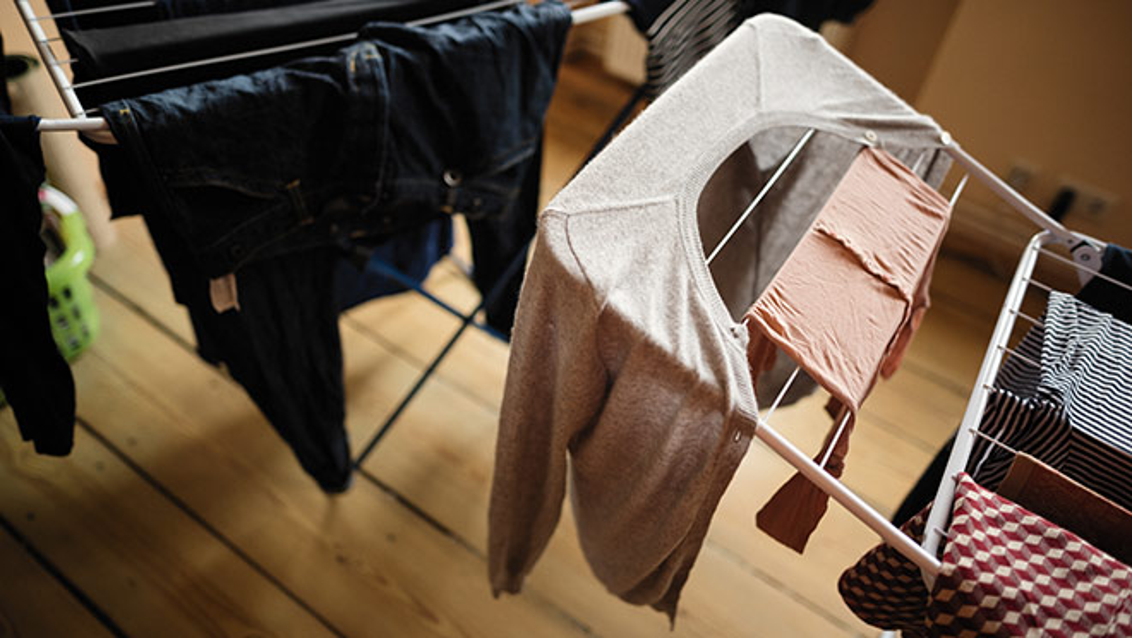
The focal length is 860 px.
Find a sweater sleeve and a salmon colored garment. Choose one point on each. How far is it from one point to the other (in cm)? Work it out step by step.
Sweater sleeve: pixel (542, 405), depth ≈ 115.5 cm
Salmon colored garment: pixel (849, 306), depth ≈ 106.0 cm
Difference in the image plane ≈ 40.5 cm
Depth difference = 115.5 - 106.0 = 9.5 cm
Straight-line distance = √(difference in the image plane² + depth difference²) = √(40.5² + 9.5²) = 41.6 cm
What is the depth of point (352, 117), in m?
1.199
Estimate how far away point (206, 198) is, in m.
1.154
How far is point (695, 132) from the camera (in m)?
1.115
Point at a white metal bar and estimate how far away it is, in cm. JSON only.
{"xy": [978, 400], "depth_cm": 107.2}
